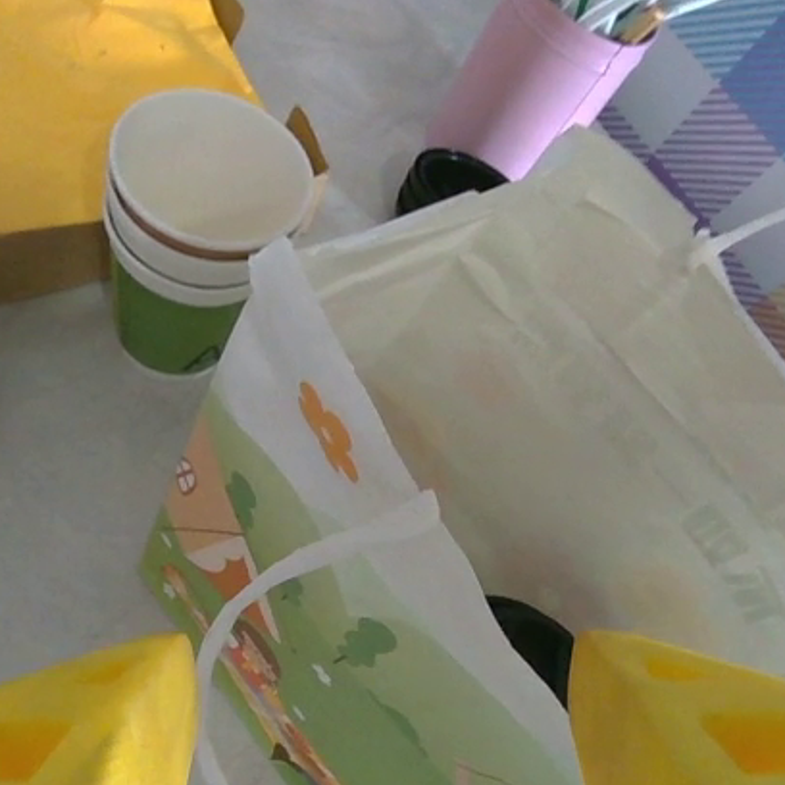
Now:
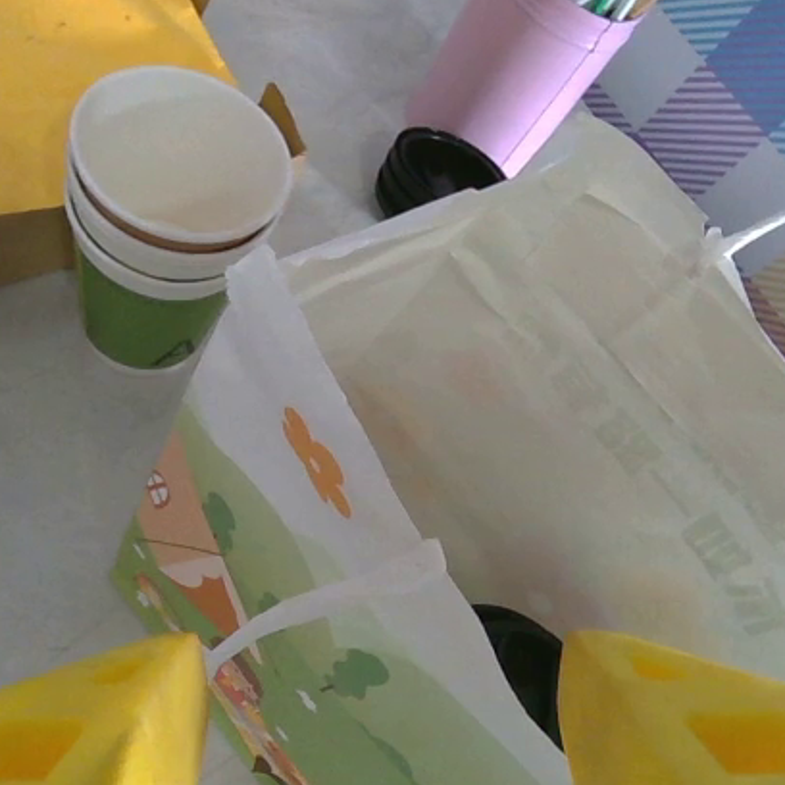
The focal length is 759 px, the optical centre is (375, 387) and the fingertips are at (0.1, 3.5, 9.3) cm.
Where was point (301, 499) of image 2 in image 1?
[314, 469]
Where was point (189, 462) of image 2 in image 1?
[214, 445]
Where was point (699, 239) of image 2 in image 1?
[689, 240]
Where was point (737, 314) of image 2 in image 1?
[726, 309]
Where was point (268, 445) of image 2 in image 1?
[285, 420]
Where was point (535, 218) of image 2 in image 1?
[537, 223]
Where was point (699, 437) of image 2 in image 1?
[694, 429]
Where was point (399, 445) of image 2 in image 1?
[415, 445]
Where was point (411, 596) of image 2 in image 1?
[411, 552]
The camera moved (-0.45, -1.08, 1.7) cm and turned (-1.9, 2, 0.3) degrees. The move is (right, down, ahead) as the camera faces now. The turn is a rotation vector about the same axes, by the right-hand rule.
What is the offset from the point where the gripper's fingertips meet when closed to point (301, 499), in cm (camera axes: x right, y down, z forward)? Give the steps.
Same point in image 1: (314, 469)
Lens distortion: small
Corrected for the turn = (314, 469) rotated by (1.9, -2, -0.3) degrees = (288, 444)
Disparity in y = 444 - 499 = -55 px
Pixels from centre = 444 - 387 = 57 px
Depth = (focal length * move down - pixels from centre * move ahead) / disparity = (759 * (-1.08) - 57 * 1.7) / (-55) = (-819.72 - 96.9) / (-55) = -916.62 / (-55) = 16.7 cm
Right of the camera = (x - centre x) * depth / focal length = (301 - 375) * 16.7 / 759 = -1.6 cm
Down from the camera = (y - centre y) * depth / focal length = (499 - 387) * 16.7 / 759 = 2.5 cm
From the fingertips = (right, down, depth) - fingertips = (-1.6, 2.5, 16.7) - (0.1, 3.5, 9.3) = (-1.7, -1.0, 7.4) cm
Between the fingers? no
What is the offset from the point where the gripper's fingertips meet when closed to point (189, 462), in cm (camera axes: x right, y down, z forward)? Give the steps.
Same point in image 1: (214, 445)
Lens distortion: small
Corrected for the turn = (214, 445) rotated by (1.9, -2, -0.3) degrees = (187, 421)
Disparity in y = 421 - 462 = -41 px
Pixels from centre = 421 - 387 = 34 px
Depth = (focal length * move down - pixels from centre * move ahead) / disparity = (759 * (-1.08) - 34 * 1.7) / (-41) = (-819.72 - 57.8) / (-41) = -877.52 / (-41) = 21.4 cm
Right of the camera = (x - centre x) * depth / focal length = (189 - 375) * 21.4 / 759 = -5.2 cm
Down from the camera = (y - centre y) * depth / focal length = (462 - 387) * 21.4 / 759 = 2.1 cm
From the fingertips = (right, down, depth) - fingertips = (-5.2, 2.1, 21.4) - (0.1, 3.5, 9.3) = (-5.3, -1.4, 12.1) cm
Between the fingers? no
